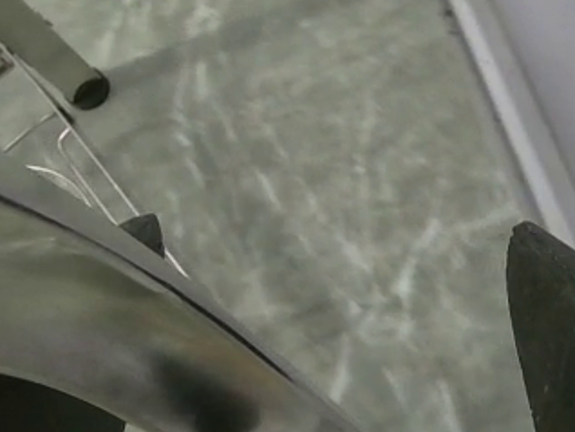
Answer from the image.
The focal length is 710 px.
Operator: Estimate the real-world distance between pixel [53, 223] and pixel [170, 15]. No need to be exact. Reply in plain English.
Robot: The distance from pixel [53, 223] to pixel [170, 15] is 34 cm.
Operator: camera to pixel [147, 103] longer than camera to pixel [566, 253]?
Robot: yes
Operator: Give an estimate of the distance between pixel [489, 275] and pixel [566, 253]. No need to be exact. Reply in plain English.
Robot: The distance of pixel [489, 275] from pixel [566, 253] is about 21 cm.
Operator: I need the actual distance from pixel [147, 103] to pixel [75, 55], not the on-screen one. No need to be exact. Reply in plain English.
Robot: The 3D distance between pixel [147, 103] and pixel [75, 55] comes to 4 cm.
